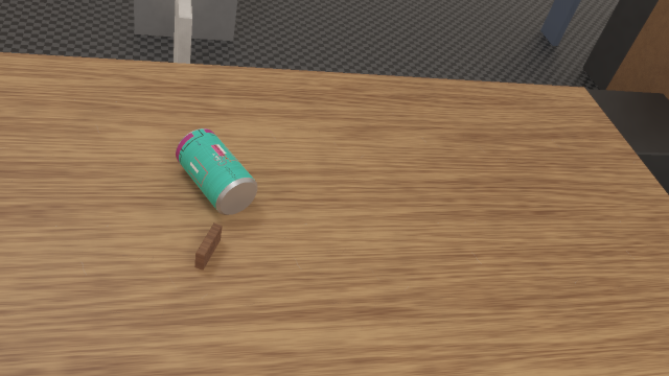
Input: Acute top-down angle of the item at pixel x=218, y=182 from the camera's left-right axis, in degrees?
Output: approx. 52°
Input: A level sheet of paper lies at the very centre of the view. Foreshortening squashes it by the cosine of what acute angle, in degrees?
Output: approx. 48°
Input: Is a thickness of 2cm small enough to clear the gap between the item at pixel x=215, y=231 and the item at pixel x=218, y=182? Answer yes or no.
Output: yes
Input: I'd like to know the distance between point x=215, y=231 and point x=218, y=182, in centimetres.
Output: approx. 7cm
